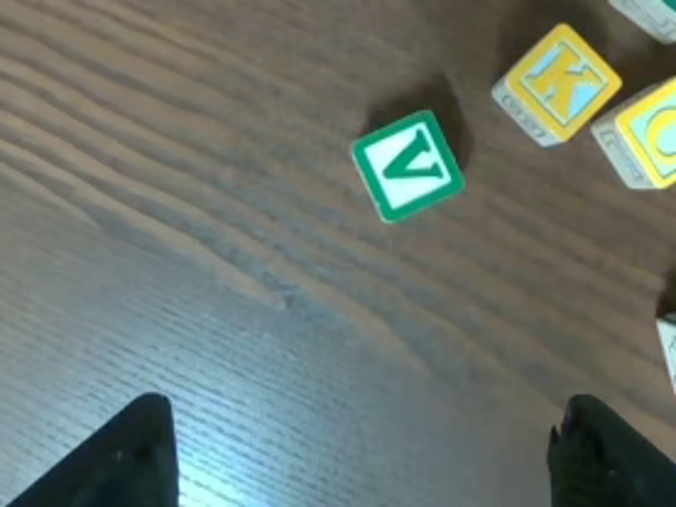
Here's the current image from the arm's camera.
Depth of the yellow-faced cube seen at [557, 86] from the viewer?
Around 27 centimetres.
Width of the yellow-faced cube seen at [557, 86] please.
Around 3 centimetres.
